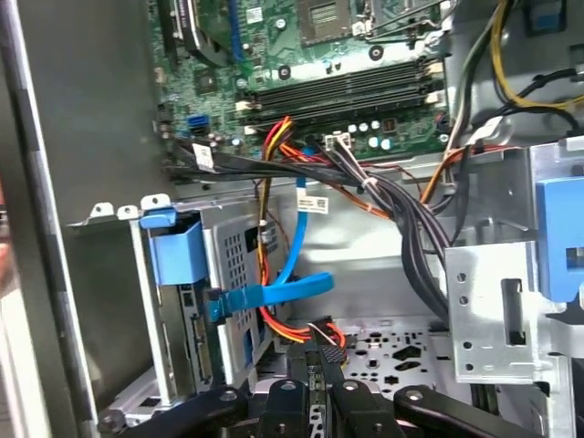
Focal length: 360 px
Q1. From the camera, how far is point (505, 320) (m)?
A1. 0.150 meters

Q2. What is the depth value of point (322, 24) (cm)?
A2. 28.9 centimeters

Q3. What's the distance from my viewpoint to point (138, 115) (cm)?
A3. 30.0 centimeters

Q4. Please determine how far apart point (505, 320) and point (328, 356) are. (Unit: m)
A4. 0.075 meters

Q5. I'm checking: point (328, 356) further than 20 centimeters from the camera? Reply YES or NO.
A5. NO

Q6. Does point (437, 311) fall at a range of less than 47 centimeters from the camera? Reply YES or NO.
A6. YES

